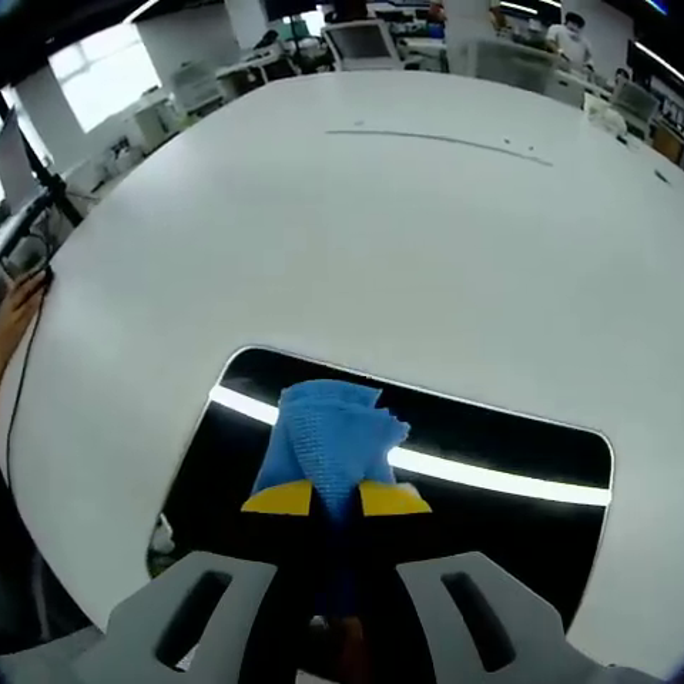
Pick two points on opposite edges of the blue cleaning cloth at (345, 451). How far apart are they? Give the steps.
Physical size ≈ 4.9 cm
Edges: (272, 429), (388, 465)
Apparent size = sqrt((388 - 272)^2 + (465 - 429)^2) = 121 px
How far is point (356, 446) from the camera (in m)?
0.11
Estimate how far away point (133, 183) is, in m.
0.41
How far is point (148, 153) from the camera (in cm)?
306.1
